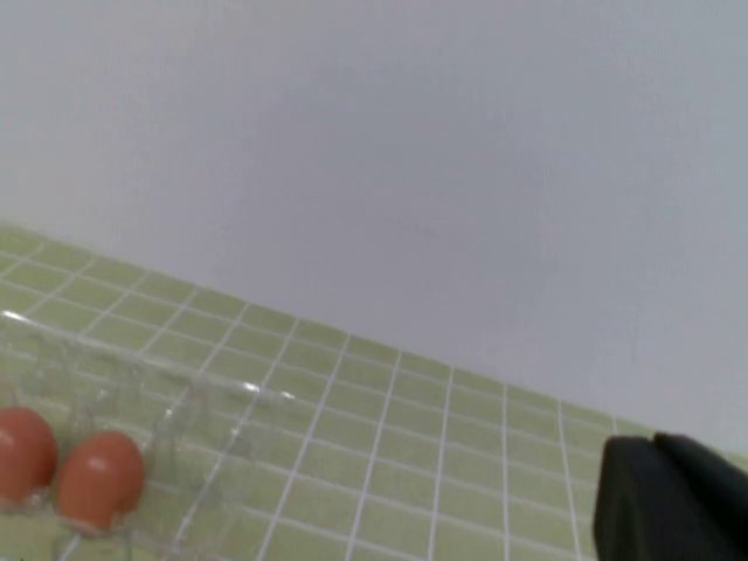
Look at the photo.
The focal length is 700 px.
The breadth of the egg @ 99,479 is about 0.044 meters.
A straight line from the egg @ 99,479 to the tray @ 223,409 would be 0.134 meters long.
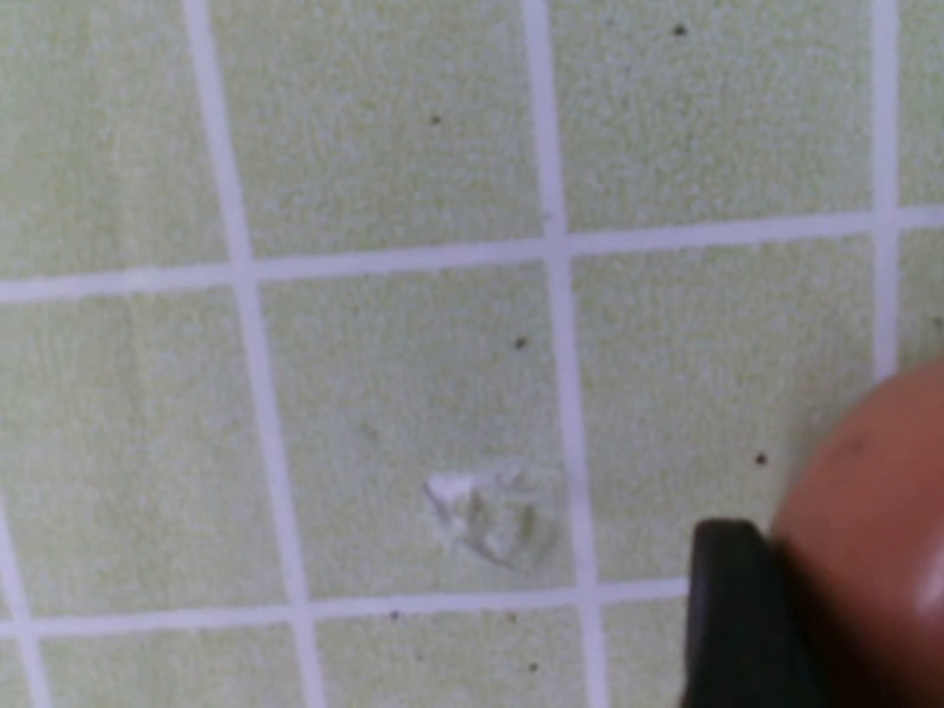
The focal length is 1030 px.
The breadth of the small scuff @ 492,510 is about 0.017 meters.
